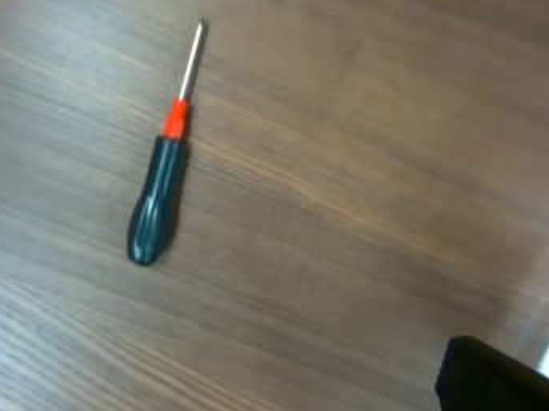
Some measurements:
In this image, the red-handled screwdriver sits on the gripper's left.
Depth-wise, along the approach, the red-handled screwdriver lies in front of the fingers by 7 in.
